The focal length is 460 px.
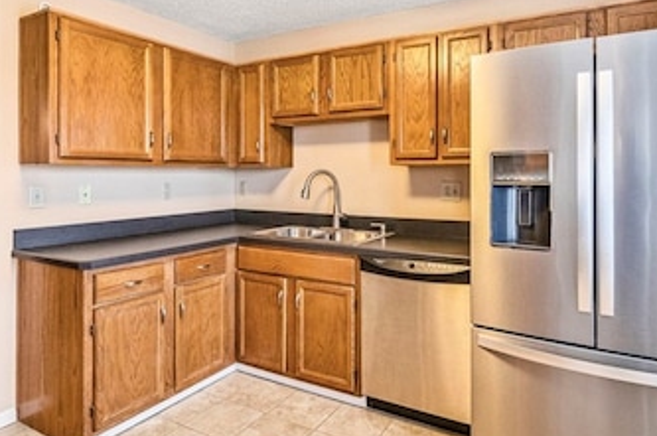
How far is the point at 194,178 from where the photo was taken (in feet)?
11.7

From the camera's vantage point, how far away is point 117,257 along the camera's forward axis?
230 cm

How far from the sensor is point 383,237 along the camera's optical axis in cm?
303

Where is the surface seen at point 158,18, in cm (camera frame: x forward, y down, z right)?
(314, -141, -118)

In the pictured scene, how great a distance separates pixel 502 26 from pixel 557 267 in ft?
4.53

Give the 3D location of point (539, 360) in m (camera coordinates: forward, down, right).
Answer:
(1.90, 0.56, 0.85)

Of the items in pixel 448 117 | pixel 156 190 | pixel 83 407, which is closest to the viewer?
pixel 83 407

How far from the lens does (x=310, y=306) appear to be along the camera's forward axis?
9.25ft

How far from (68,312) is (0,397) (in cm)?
67

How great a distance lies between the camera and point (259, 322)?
303 cm

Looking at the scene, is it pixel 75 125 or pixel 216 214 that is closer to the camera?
pixel 75 125

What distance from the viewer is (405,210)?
315cm

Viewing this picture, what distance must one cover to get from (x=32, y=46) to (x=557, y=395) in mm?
2925

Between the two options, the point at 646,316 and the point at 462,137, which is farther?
the point at 462,137

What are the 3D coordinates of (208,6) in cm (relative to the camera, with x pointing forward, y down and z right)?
(295, -140, -78)

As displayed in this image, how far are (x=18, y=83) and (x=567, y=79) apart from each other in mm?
2634

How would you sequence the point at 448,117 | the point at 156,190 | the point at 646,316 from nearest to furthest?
the point at 646,316
the point at 448,117
the point at 156,190

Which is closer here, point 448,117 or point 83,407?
point 83,407

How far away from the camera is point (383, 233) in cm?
314

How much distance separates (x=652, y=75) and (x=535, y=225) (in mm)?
702

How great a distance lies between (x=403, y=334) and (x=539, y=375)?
30.0 inches

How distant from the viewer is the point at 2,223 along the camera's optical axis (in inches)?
93.9

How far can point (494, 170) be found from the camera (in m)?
1.99
